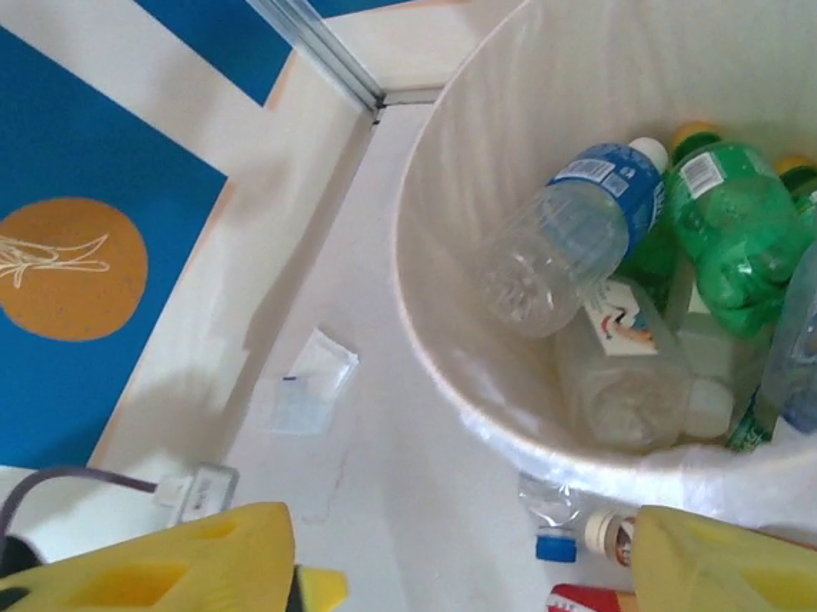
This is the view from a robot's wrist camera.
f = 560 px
- Say right or left: where is the white cap located at (653,150) relative to the gripper jaws in the photo?
- Right
- Judging by the photo, is the blue cap located at (554,548) left of the gripper fingertips or right of them?
- Right
- In the image, is the blue cap located at (554,548) up or down from the white cap located at (653,150)?
- Down
